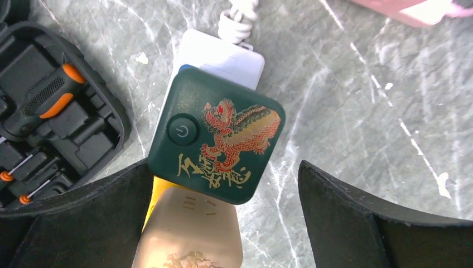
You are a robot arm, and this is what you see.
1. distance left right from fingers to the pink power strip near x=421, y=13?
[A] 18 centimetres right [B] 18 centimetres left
A
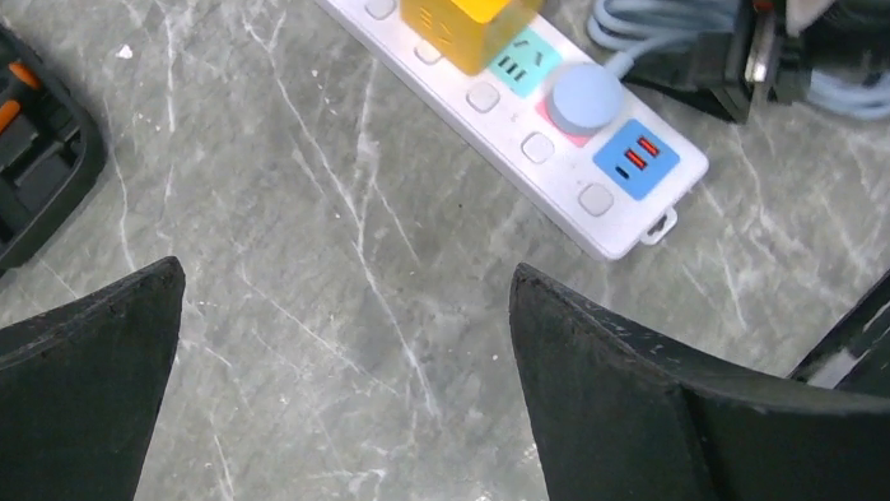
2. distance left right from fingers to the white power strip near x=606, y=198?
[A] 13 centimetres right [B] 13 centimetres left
A
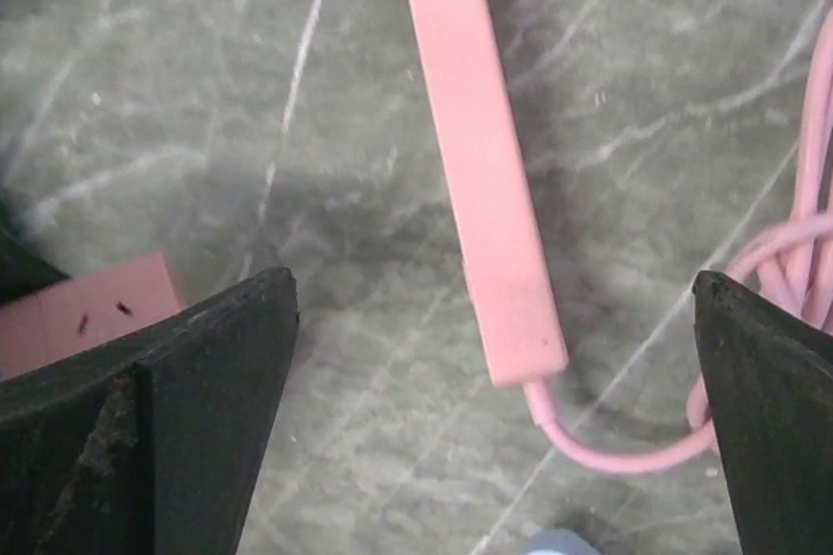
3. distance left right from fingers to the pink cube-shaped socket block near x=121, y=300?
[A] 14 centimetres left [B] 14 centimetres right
A
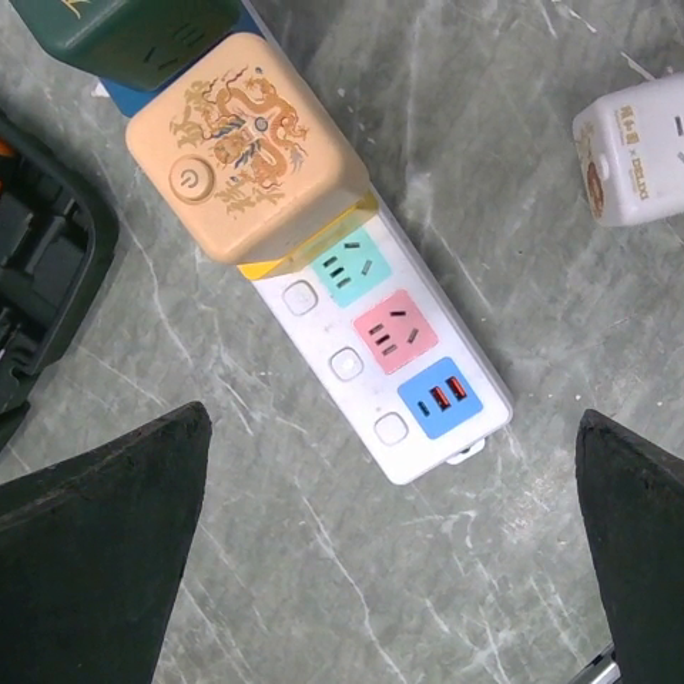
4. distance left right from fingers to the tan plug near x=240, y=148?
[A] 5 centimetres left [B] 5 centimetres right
A
